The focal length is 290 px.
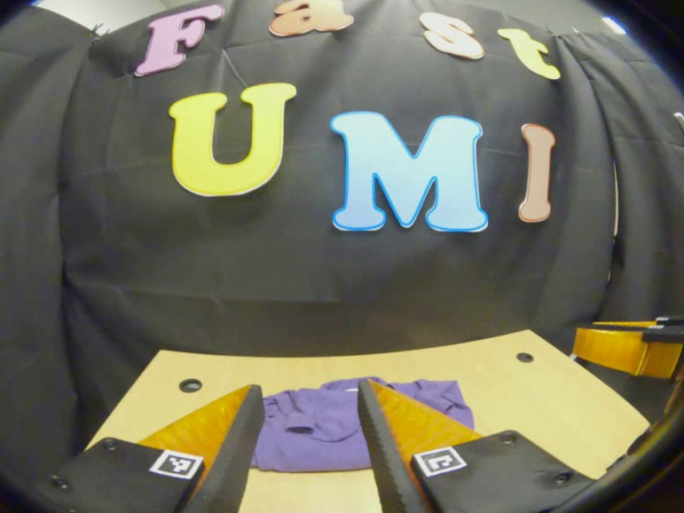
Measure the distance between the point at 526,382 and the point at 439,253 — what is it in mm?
454

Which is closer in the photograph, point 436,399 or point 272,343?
point 436,399

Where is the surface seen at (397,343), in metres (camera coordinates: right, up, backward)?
(0.162, -0.277, -0.756)

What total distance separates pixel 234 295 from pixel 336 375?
13.38 inches

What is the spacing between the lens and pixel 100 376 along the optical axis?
69.0cm

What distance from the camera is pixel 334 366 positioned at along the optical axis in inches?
26.16

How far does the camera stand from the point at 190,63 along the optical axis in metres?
0.577

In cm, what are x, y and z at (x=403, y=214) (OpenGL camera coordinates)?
(14.8, 11.4, -66.2)

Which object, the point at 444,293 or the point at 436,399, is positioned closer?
the point at 436,399

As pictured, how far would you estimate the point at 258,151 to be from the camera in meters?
0.631

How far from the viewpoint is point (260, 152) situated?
24.89 inches

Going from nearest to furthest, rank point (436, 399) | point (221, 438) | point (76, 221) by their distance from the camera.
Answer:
point (221, 438), point (436, 399), point (76, 221)

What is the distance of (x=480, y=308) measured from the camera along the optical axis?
769 mm

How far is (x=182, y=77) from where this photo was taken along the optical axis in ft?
1.907

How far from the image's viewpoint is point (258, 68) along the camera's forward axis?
59.3 centimetres

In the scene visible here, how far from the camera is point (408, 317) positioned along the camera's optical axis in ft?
2.417

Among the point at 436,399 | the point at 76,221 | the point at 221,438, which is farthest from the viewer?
the point at 76,221

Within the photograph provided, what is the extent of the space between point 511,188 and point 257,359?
0.879 metres

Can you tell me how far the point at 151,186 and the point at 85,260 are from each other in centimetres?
36.6

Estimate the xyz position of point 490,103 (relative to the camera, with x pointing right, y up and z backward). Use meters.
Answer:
(0.442, 0.492, -0.623)

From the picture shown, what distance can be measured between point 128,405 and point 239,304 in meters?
0.409

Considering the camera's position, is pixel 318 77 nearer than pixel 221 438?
No

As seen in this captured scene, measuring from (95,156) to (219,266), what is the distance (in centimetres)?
60.2
